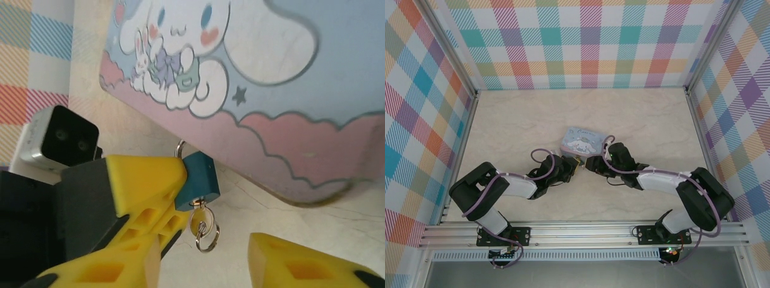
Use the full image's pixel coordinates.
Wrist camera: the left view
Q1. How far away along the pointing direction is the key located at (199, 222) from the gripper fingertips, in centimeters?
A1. 2.5 cm.

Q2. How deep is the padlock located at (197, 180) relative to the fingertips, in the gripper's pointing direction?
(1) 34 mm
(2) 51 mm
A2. 1

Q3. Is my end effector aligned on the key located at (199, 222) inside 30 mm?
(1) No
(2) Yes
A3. 2

